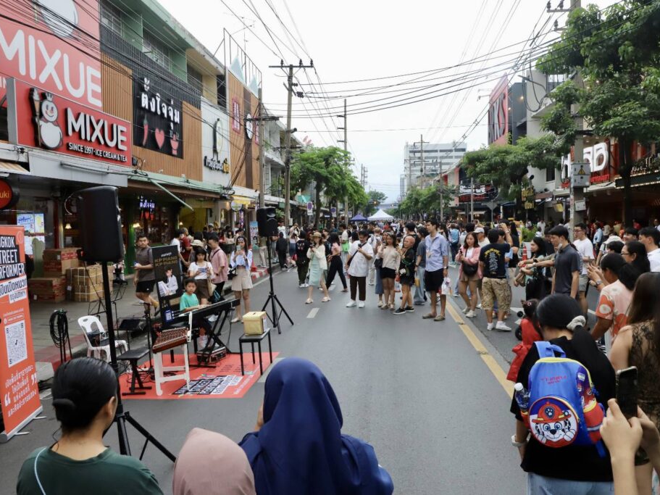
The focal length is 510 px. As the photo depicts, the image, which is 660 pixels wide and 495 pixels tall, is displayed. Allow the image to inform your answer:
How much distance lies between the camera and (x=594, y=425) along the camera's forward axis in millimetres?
2247

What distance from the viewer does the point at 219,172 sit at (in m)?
26.3

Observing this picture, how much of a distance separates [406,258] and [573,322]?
27.0 ft

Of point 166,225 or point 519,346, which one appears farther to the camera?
point 166,225

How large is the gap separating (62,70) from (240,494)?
580 inches

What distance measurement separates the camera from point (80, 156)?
40.7 ft

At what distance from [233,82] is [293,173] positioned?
789cm

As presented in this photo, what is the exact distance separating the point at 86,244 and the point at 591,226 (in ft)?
82.1

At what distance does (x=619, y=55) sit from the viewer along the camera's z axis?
12.5 metres

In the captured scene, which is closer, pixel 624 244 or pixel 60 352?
pixel 624 244

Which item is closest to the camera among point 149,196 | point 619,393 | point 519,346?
point 619,393

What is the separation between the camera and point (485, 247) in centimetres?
919

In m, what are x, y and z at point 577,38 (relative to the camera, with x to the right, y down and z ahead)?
(6.21, -5.23, 12.86)

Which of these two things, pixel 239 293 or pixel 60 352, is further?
pixel 239 293

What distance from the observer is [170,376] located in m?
6.41

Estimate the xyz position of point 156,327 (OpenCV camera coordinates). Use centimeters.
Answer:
(-274, 127, 802)

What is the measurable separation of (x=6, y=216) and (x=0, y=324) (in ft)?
28.3

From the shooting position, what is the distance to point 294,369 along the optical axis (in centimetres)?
213

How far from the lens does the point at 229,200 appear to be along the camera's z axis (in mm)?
24948

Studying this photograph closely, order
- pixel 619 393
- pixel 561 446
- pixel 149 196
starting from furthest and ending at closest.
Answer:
pixel 149 196
pixel 561 446
pixel 619 393

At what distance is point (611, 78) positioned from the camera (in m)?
13.7

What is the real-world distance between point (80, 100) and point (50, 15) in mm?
2232

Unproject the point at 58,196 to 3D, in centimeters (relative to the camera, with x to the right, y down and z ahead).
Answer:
(-784, -146, 1463)
